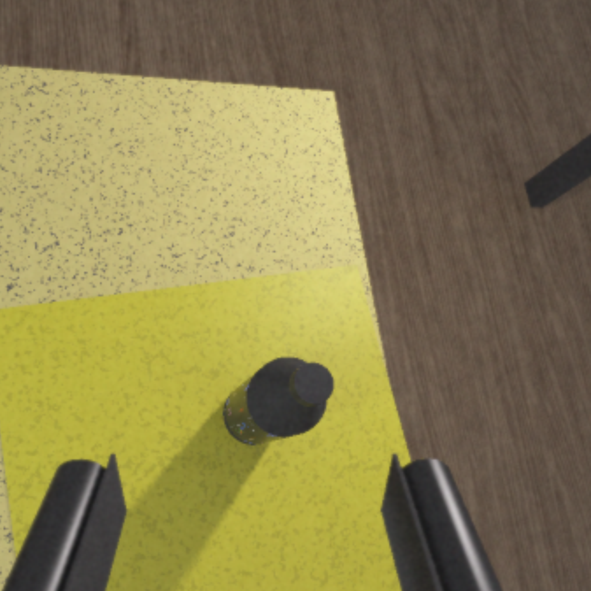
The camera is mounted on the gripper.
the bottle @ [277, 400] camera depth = 15 inches
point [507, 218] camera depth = 78 inches
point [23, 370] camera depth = 18 inches
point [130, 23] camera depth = 69 inches
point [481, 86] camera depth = 86 inches
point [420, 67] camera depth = 83 inches
